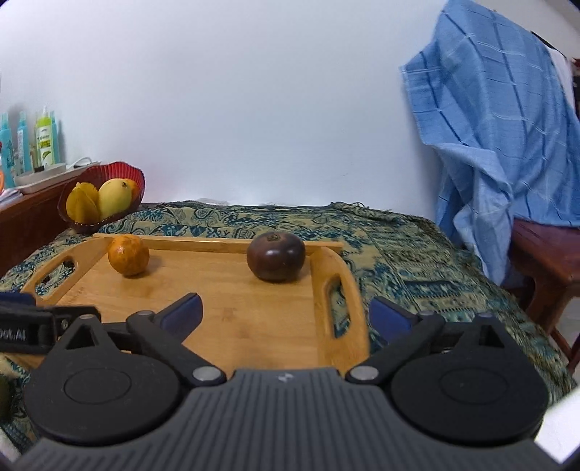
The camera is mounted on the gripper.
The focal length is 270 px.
If the arm slides the dark purple round fruit seen at (274, 255) to the right in the image, does that move it away from or toward the orange-brown fruit seen at (127, 252)? Away from.
If a wiper moved leftward across the whole photo, which would it pass later, the orange-brown fruit seen at (127, 252) or the dark purple round fruit seen at (274, 255)? The orange-brown fruit.
